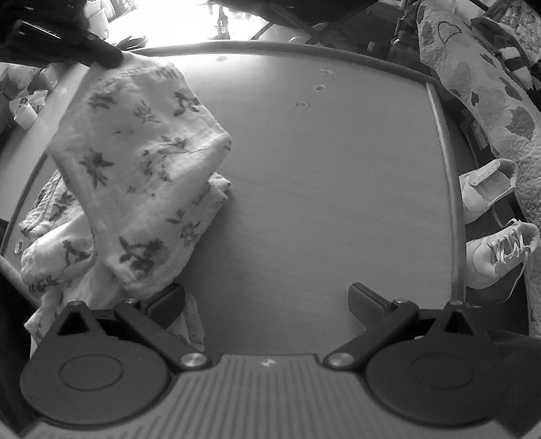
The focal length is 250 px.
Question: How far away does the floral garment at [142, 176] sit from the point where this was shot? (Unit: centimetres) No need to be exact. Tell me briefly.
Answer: About 11 centimeters.

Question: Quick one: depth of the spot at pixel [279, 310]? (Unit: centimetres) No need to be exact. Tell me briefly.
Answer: I'd estimate 15 centimeters.

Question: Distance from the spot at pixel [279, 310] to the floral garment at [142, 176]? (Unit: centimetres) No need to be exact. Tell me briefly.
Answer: Around 11 centimeters, point to point.

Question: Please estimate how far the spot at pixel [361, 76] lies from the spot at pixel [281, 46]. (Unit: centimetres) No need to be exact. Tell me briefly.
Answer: 11 centimeters or so.

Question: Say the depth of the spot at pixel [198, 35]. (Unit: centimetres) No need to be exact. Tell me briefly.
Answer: 116 centimeters.

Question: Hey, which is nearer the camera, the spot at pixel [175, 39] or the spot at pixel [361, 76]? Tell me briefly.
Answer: I'd say the spot at pixel [361, 76].

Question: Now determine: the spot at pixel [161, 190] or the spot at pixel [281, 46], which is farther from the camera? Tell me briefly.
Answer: The spot at pixel [281, 46] is farther.

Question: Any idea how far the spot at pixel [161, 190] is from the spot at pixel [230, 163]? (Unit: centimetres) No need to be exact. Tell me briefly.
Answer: Straight line: 9 centimeters.

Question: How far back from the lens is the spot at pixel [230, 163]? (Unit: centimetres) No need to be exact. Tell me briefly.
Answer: The camera is 19 centimeters from the spot at pixel [230, 163].

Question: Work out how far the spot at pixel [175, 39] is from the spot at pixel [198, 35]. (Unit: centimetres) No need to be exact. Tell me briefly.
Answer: They're about 17 centimeters apart.

